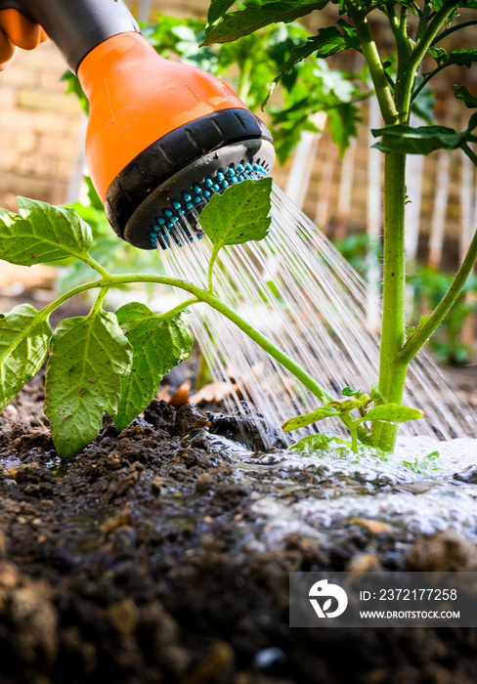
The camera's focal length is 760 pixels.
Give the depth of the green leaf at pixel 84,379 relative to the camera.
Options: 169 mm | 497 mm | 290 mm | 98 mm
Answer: 290 mm
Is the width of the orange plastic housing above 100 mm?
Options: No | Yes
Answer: No
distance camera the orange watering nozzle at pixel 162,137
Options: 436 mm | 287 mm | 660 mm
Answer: 287 mm
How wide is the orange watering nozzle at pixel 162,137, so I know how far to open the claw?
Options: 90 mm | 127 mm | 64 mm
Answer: 64 mm
